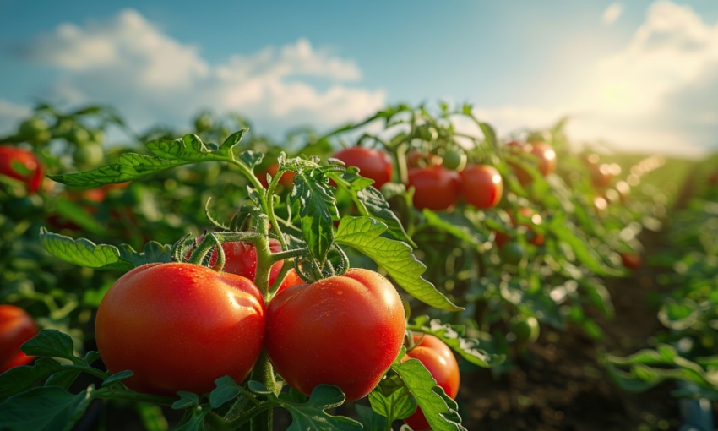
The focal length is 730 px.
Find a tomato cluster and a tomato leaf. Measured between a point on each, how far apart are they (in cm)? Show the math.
Tomato cluster: pixel (240, 326), depth ≈ 36.3 cm
Tomato leaf: pixel (151, 163), depth ≈ 38.8 cm
Offset across the image ≈ 9.7 cm
Depth offset = 38.8 − 36.3 = 2.5 cm
Straight-line distance = √(offset across the image² + depth offset²) = √(9.7² + 2.5²) = 10.0 cm
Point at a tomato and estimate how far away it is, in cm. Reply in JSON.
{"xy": [181, 327], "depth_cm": 35.5}
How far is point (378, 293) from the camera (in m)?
0.381
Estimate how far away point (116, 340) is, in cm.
36.0
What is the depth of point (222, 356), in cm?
36.0
